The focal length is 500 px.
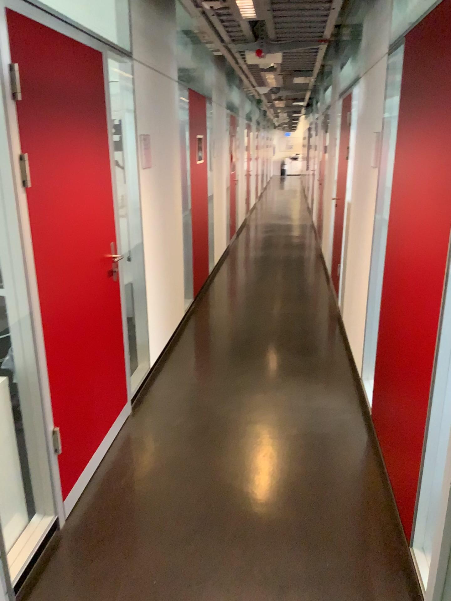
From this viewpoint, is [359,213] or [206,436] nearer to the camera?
[206,436]

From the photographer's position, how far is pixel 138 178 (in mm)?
3379

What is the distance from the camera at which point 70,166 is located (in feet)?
7.25

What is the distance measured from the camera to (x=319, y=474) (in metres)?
2.60

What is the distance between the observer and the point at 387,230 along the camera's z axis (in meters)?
2.23

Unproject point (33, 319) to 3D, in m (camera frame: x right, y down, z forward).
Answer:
(-0.76, 0.10, 2.00)

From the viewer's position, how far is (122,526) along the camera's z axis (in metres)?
2.25

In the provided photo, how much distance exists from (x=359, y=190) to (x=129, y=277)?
5.53ft

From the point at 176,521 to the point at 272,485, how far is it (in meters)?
0.52

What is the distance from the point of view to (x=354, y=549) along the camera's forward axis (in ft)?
6.93

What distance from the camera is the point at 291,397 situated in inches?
134

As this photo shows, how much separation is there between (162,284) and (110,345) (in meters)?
1.21

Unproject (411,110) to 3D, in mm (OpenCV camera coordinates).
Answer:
(775, -763, 2082)

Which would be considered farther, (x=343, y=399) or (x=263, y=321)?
(x=263, y=321)

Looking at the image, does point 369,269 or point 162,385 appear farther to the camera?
point 162,385

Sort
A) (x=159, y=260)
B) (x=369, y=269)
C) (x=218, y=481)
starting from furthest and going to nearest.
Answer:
(x=159, y=260), (x=369, y=269), (x=218, y=481)

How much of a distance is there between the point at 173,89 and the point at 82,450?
9.17 ft

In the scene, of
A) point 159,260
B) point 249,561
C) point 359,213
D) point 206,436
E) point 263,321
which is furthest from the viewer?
point 263,321

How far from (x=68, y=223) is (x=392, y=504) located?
6.45 feet

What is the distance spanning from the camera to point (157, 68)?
364cm

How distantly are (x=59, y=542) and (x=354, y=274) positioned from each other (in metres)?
2.48

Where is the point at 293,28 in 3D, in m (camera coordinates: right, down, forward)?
(0.46, -1.75, 3.30)

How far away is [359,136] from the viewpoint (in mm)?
3381
